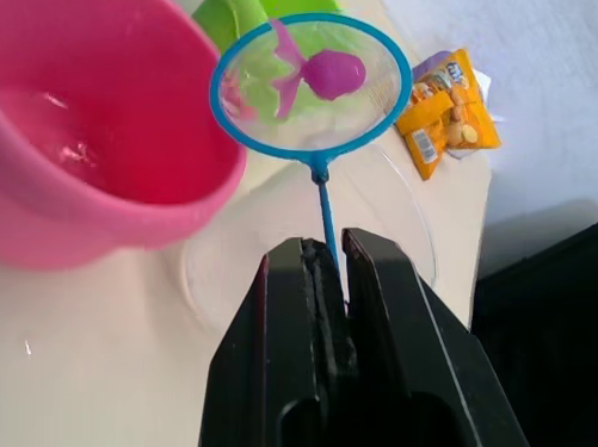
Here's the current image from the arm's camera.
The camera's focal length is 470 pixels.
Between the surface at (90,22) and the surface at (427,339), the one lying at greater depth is the surface at (90,22).
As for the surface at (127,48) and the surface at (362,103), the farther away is the surface at (127,48).
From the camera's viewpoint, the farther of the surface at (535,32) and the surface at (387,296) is the surface at (535,32).
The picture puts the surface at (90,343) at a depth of 0.21 m.
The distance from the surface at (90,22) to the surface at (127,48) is 0.02 m.
